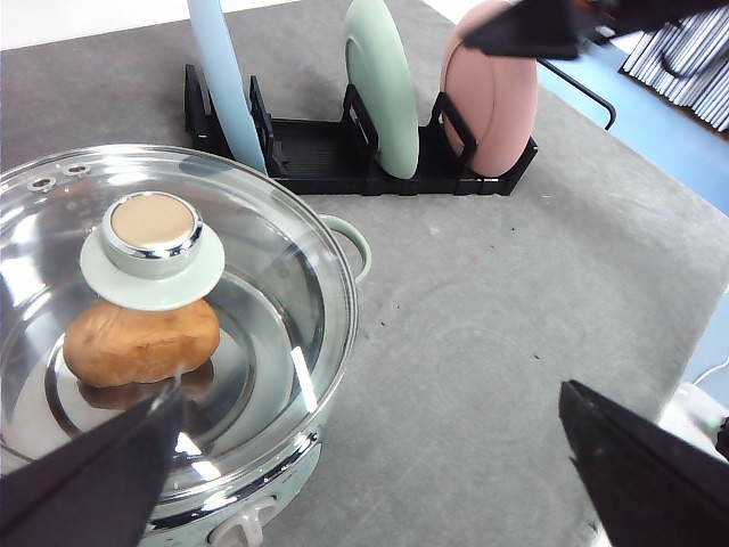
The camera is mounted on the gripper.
Distance of the spot at pixel x=152, y=465 from the lens? (in centimetres) Round it.
Answer:
10cm
Depth of the spot at pixel x=289, y=153 from the viewer? (in centimetres) Round it.
Answer:
62cm
please estimate depth for the spot at pixel x=153, y=440
(in centimetres) Round it.
Answer:
10cm
Give an estimate of the distance between the spot at pixel x=206, y=130 and the spot at pixel x=15, y=78. (in centimetres) Round it.
Answer:
27cm
I'd like the distance from the camera to the spot at pixel x=15, y=78. (in centimetres) Round it.
Answer:
58cm
